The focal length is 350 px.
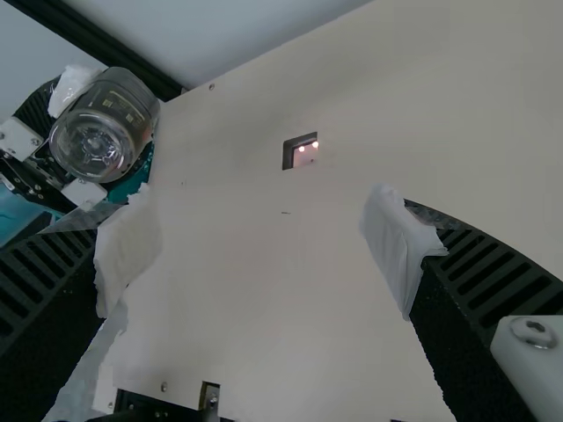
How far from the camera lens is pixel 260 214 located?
21.18 inches

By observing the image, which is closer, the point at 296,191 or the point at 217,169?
the point at 296,191

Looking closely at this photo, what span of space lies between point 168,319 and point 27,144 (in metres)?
0.40

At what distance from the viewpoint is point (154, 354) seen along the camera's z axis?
1.953ft

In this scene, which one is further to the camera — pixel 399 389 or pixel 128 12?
pixel 128 12

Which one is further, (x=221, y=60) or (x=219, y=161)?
(x=221, y=60)

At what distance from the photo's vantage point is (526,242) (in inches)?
13.13

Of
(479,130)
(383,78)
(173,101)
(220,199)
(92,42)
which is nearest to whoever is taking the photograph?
(479,130)

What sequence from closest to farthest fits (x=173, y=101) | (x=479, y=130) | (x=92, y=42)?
(x=479, y=130) < (x=92, y=42) < (x=173, y=101)

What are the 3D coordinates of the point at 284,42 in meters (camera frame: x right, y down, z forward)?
(0.004, -0.310, 0.635)

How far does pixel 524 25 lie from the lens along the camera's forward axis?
1.265 feet

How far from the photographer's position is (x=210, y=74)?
76.6cm

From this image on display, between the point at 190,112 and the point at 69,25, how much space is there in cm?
25.7

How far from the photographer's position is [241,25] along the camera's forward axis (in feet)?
2.09

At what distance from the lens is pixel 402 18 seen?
0.48 metres

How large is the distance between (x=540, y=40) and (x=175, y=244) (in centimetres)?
60.3

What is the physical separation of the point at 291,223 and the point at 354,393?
229 millimetres

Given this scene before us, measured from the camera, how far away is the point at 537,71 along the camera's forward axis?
366 millimetres

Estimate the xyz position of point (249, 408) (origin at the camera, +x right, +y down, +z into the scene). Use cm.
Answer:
(-4.4, 26.5, 45.8)

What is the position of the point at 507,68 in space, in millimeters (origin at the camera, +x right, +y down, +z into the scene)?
(253, -160, 384)

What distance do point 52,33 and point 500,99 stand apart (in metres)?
0.79

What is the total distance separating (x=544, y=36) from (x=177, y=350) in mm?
650

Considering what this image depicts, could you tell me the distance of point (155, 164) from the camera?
0.76 metres
